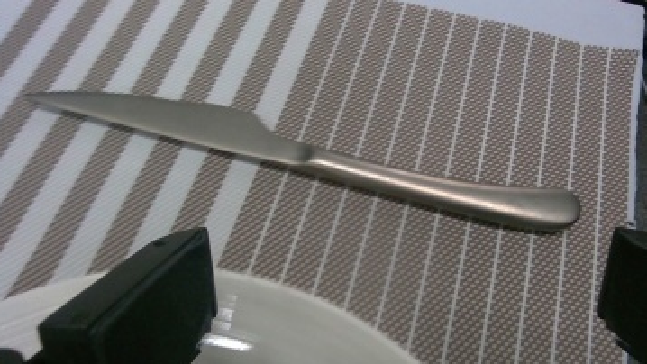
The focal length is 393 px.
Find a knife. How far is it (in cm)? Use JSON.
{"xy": [348, 166], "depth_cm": 15.7}
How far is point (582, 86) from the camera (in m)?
0.182
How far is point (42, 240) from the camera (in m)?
0.147
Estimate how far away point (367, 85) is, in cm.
17.7
